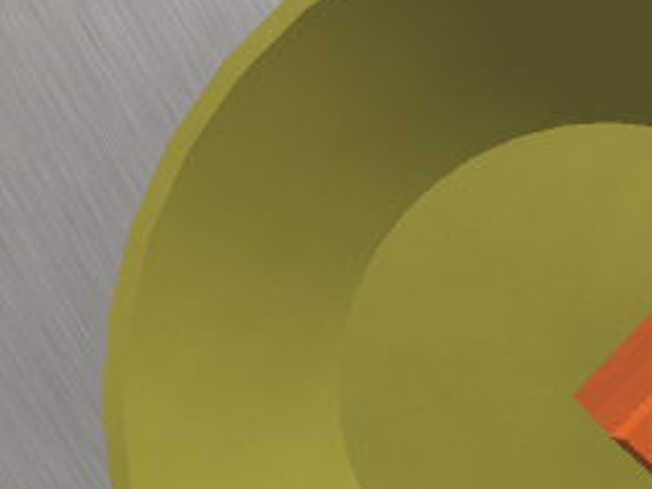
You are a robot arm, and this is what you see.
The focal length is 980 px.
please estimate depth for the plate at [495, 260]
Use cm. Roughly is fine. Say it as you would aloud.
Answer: sixteen centimetres
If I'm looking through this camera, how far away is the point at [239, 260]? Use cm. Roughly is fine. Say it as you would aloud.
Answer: fifteen centimetres
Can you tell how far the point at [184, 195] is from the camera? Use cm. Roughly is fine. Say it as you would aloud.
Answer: fourteen centimetres
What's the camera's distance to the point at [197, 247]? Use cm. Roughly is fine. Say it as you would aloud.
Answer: fourteen centimetres
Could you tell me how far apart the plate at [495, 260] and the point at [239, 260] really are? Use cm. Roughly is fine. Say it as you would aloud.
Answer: four centimetres
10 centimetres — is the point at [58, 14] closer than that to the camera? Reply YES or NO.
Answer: NO
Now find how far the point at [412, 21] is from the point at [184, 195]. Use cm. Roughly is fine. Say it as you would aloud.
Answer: four centimetres
